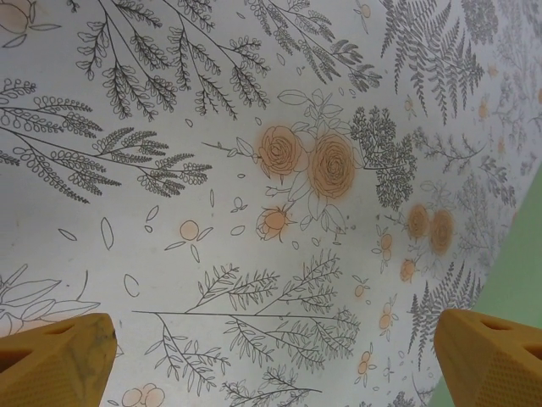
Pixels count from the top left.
Prompt: Estimate how far from the lens the surface at (34, 233) is.
Response: 120 mm

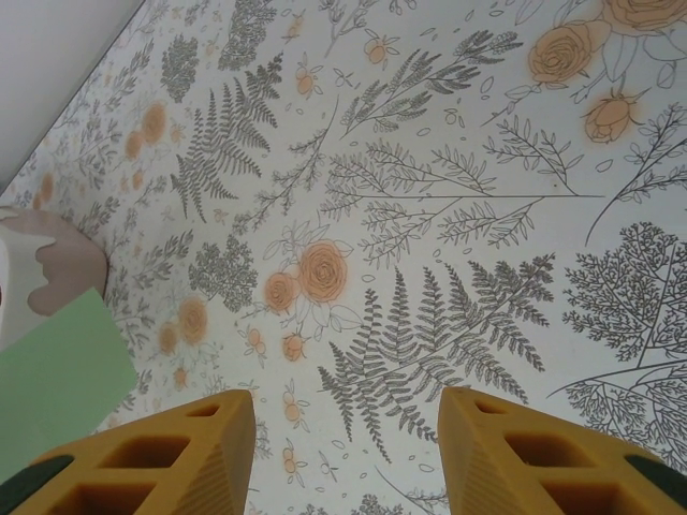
Prompt: Estimate how far from the lens the surface at (539, 394) is.
Response: 197 mm

